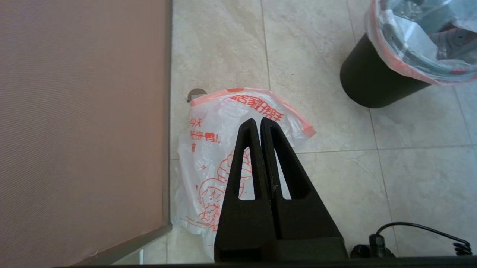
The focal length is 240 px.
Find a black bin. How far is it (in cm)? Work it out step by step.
Location: (373, 82)
Edges: (346, 57), (400, 99)
Size in pixels = √((400 − 346)² + (99 − 57)²) = 68 px
Actual size ≈ 19.0 cm
Depth = focal length × actual size ÷ size in pixels = 240 × 19.0 ÷ 68 = 67.1 cm
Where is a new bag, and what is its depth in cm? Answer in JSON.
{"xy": [212, 148], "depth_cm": 48.4}
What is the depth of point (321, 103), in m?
0.745
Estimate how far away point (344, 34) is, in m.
0.817
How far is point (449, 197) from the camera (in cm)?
69.0
